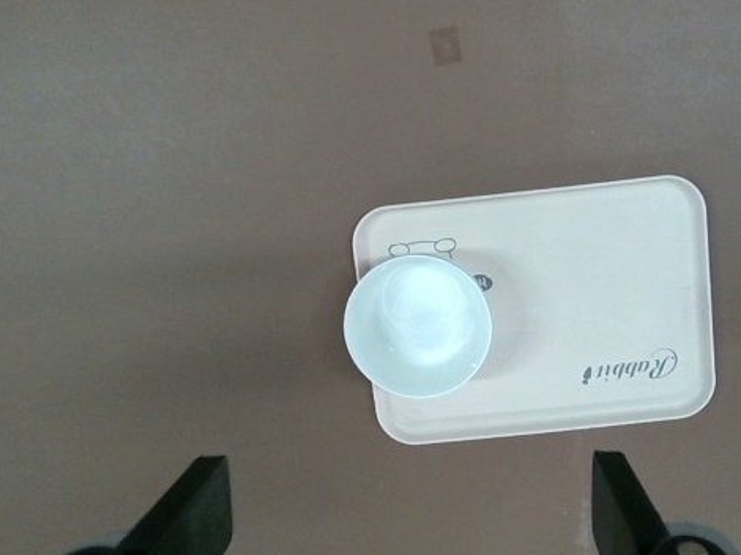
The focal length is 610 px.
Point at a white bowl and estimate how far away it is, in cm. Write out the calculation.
Location: (418, 328)
Endpoints: (344, 325), (491, 325)
Apparent size = 491 − 344 = 147 px
Actual size ≈ 11.8 cm
Distance = focal length × actual size / apparent size = 610 × 11.8 / 147 = 49.0 cm
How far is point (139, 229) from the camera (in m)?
0.54
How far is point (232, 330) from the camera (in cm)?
55.1
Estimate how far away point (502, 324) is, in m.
0.54
